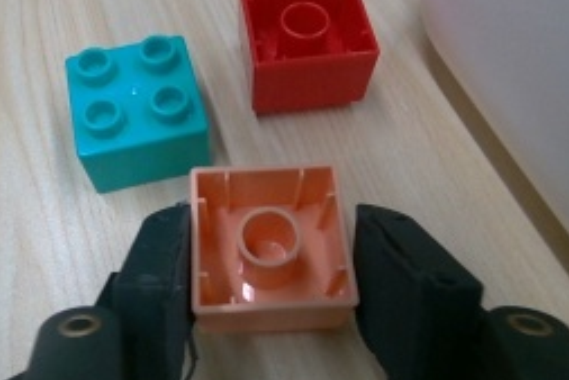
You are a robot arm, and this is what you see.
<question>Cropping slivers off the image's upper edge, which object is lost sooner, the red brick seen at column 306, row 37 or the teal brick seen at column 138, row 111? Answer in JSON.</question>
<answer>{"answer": "the red brick"}</answer>
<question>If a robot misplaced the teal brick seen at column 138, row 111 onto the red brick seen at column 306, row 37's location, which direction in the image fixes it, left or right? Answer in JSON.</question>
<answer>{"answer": "left"}</answer>
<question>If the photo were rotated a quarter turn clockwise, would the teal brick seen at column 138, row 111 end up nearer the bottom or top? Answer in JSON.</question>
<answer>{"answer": "top"}</answer>
